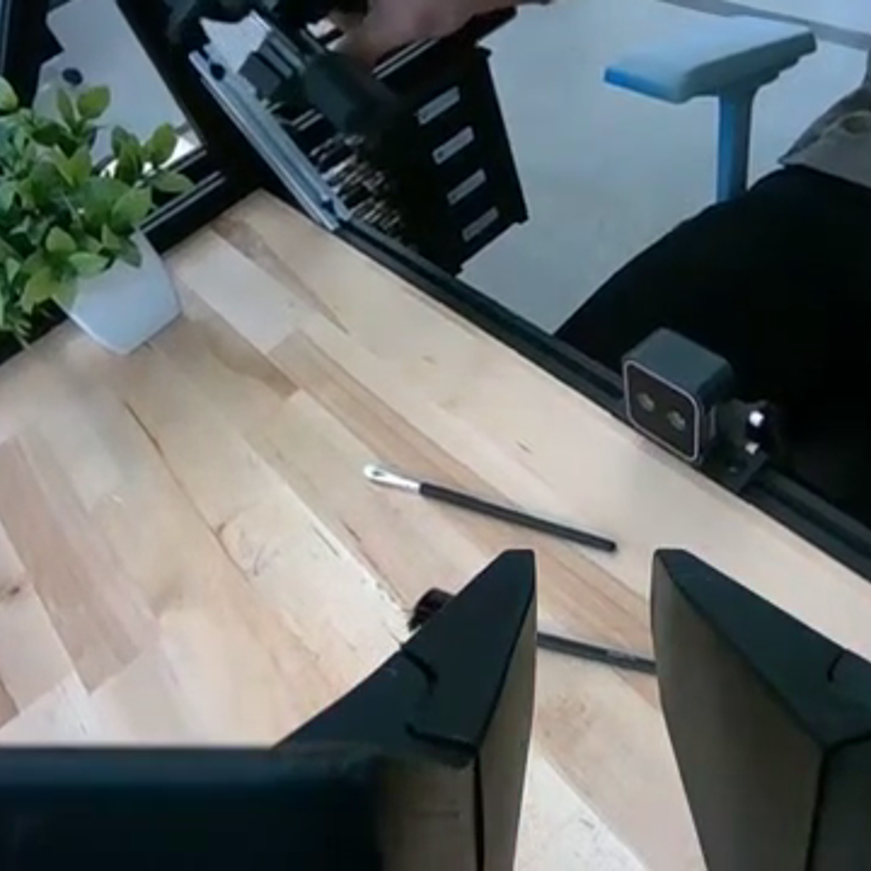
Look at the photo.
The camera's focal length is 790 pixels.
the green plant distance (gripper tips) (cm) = 44.4
